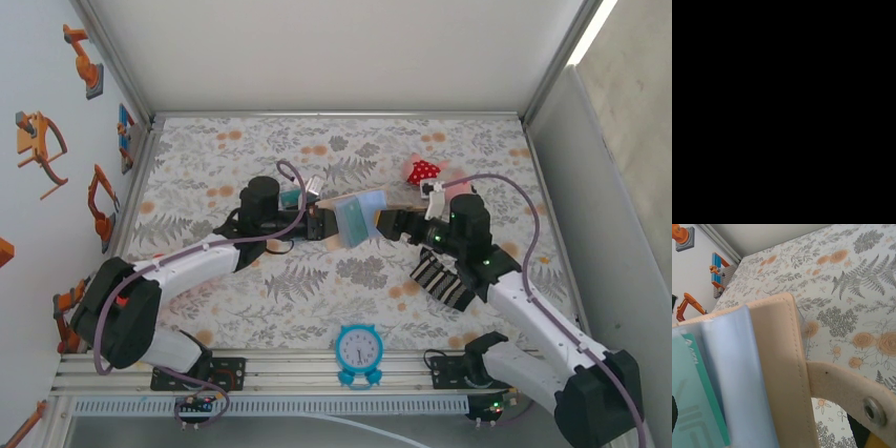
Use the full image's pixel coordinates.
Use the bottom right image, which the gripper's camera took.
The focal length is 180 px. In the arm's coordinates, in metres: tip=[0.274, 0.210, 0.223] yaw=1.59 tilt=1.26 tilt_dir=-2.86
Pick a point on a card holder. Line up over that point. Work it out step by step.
Card holder: at (779, 364)
Spot straight below the gripper: (804, 421)
Gap right in the picture: about 0.003 m
Gap up in the picture: about 0.029 m
Picture right, in the arm's axes = (cos(yaw), sin(yaw)) = (cos(1.59), sin(1.59)) = (-0.019, 1.000)
Picture up, in the arm's axes = (-sin(yaw), cos(yaw)) = (-1.000, -0.019)
Move = gap right * picture right + gap up * picture up = 0.003 * (-0.019, 1.000) + 0.029 * (-1.000, -0.019) = (-0.029, 0.002) m
New position = tip + move = (0.274, 0.210) + (-0.029, 0.002) = (0.245, 0.212) m
Length of the move = sqrt((-0.029)^2 + 0.002^2) = 0.029 m
Lined up already (within 0.02 m)? 0.029 >= 0.02, so no
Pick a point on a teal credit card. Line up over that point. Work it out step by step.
Teal credit card: at (672, 378)
Spot straight below the gripper: (804, 421)
Gap right in the picture: about -0.063 m
Gap up in the picture: about 0.026 m
Picture right, in the arm's axes = (cos(yaw), sin(yaw)) = (cos(1.59), sin(1.59)) = (-0.019, 1.000)
Picture up, in the arm's axes = (-sin(yaw), cos(yaw)) = (-1.000, -0.019)
Move = gap right * picture right + gap up * picture up = -0.063 * (-0.019, 1.000) + 0.026 * (-1.000, -0.019) = (-0.025, -0.063) m
New position = tip + move = (0.274, 0.210) + (-0.025, -0.063) = (0.249, 0.147) m
Length of the move = sqrt((-0.025)^2 + (-0.063)^2) = 0.068 m
Lined up already (within 0.02 m)? 0.068 >= 0.02, so no
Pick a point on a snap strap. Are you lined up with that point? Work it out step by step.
Snap strap: at (854, 392)
Spot straight below the gripper: (804, 421)
Gap right in the picture: about 0.042 m
Gap up in the picture: about -0.003 m
Picture right, in the arm's axes = (cos(yaw), sin(yaw)) = (cos(1.59), sin(1.59)) = (-0.019, 1.000)
Picture up, in the arm's axes = (-sin(yaw), cos(yaw)) = (-1.000, -0.019)
Move = gap right * picture right + gap up * picture up = 0.042 * (-0.019, 1.000) + (-0.003) * (-1.000, -0.019) = (0.002, 0.042) m
New position = tip + move = (0.274, 0.210) + (0.002, 0.042) = (0.276, 0.252) m
Length of the move = sqrt(0.002^2 + 0.042^2) = 0.042 m
Lined up (within 0.02 m)? 0.042 >= 0.02, so no
